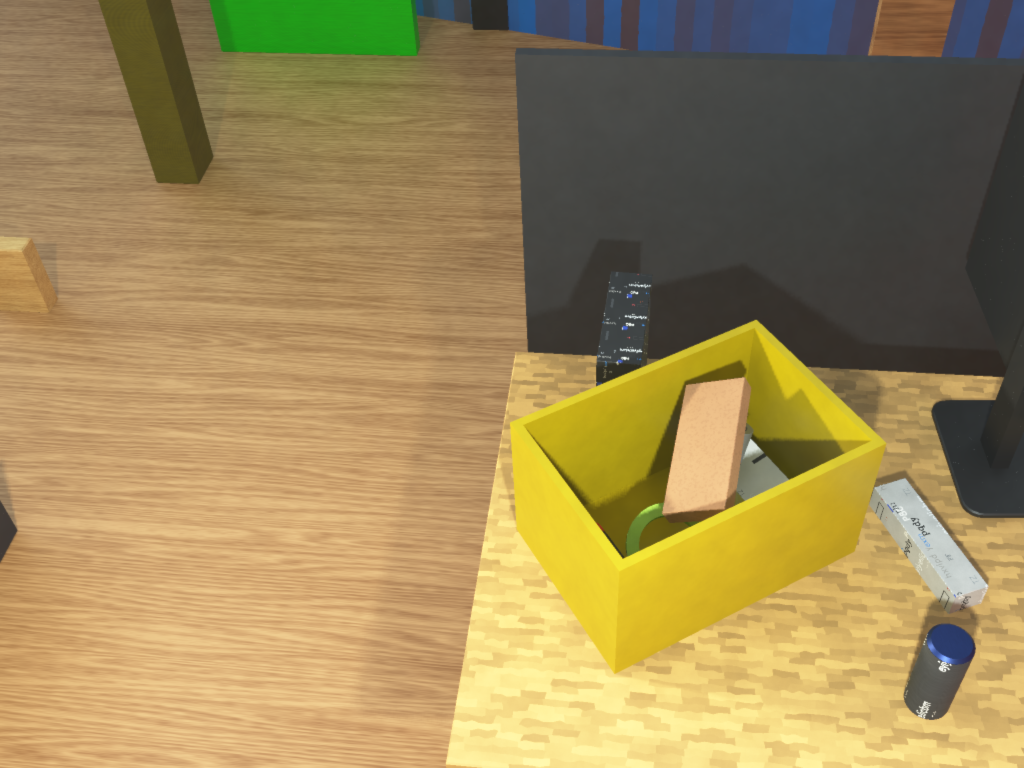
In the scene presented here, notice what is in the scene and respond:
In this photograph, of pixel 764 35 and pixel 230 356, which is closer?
pixel 230 356

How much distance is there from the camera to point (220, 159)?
3897 millimetres

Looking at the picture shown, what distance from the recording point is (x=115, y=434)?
2.984m

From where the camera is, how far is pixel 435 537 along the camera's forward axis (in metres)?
2.698

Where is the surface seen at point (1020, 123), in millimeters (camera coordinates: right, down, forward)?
(701, -359, 1535)

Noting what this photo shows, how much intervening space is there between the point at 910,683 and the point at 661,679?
294mm

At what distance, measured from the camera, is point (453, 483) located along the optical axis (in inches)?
110.83

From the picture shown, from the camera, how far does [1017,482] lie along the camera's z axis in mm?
1566

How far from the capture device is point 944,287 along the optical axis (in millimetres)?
1884

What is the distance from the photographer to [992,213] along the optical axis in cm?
163.8

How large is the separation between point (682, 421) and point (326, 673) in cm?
132.1

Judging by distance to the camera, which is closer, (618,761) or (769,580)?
(618,761)

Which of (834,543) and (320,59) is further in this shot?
(320,59)

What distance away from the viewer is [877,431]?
65.26 inches

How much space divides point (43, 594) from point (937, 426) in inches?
80.29

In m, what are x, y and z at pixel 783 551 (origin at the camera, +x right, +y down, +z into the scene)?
(0.342, 0.211, 1.402)

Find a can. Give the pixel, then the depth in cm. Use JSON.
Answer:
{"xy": [939, 671], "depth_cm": 125.6}

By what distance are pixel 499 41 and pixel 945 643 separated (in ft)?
11.806
